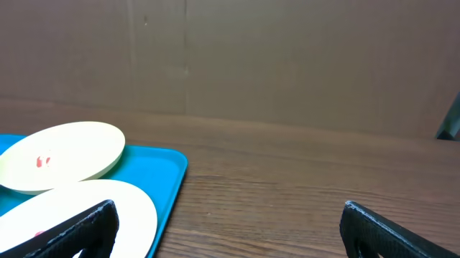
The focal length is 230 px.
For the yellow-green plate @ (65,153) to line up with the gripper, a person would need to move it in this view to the right.
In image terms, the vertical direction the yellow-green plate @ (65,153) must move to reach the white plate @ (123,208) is down.
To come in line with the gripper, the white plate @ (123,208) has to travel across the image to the right.
